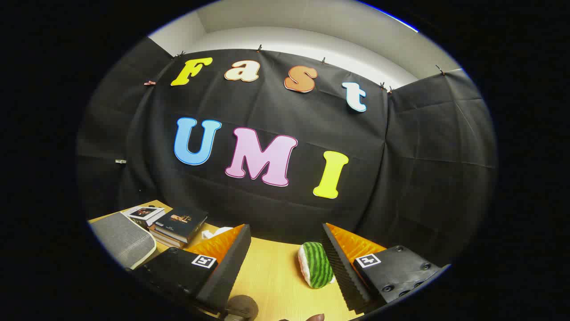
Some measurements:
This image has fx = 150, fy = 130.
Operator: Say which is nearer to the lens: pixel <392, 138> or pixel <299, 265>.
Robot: For pixel <392, 138> versus pixel <299, 265>, closer to the camera is pixel <299, 265>.
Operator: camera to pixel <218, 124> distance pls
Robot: The camera depth at pixel <218, 124> is 73.7 centimeters.
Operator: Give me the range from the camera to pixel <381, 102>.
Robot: Along the camera's viewing axis, pixel <381, 102> is 84.6 centimeters out.
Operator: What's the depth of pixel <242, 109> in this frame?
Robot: Looking through the camera, pixel <242, 109> is about 74.9 centimeters away.
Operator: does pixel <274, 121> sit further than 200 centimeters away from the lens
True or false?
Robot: false
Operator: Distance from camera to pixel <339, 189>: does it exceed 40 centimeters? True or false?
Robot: true
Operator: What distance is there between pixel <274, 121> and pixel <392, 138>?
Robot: The vector from pixel <274, 121> to pixel <392, 138> has a length of 80.9 centimeters.
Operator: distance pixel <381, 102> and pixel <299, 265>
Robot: The direct distance between pixel <381, 102> and pixel <299, 265> works out to 127.8 centimeters.
